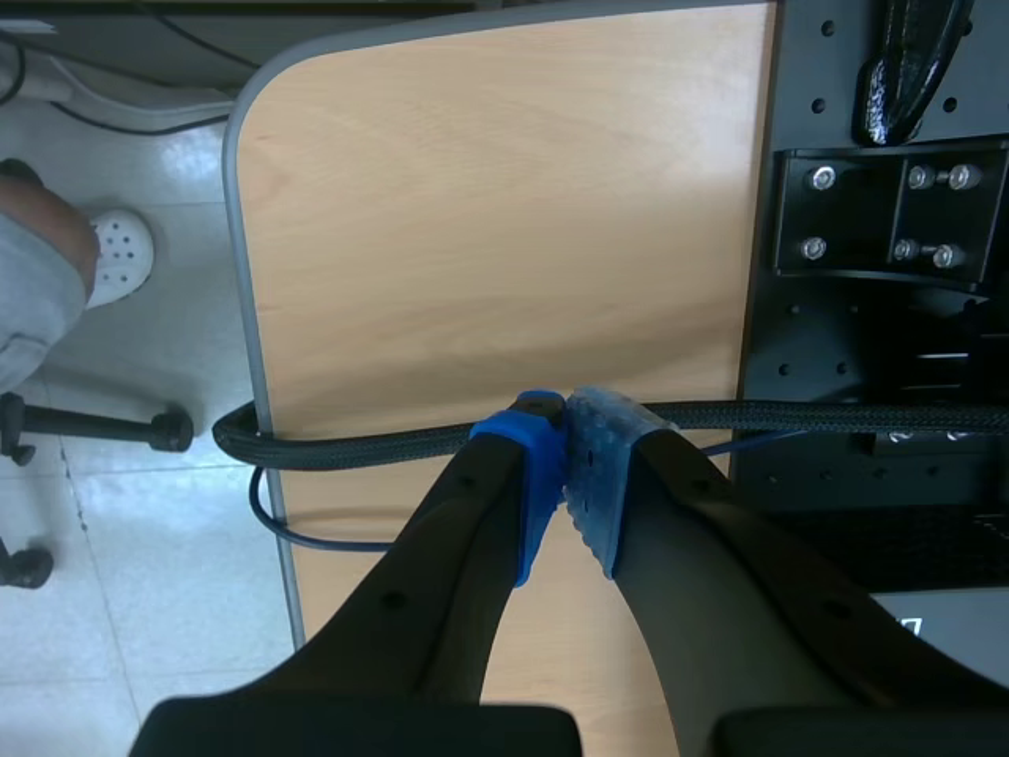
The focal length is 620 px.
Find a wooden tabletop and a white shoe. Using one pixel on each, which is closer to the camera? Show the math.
Wooden tabletop: at (505, 205), depth ≈ 28.0 cm
White shoe: at (117, 251), depth ≈ 88.7 cm
Depths: 28.0 < 88.7
Answer: wooden tabletop
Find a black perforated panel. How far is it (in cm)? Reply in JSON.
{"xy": [883, 314], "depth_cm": 29.8}
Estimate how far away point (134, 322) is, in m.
0.952
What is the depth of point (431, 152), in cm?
27.1
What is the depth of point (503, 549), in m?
0.096
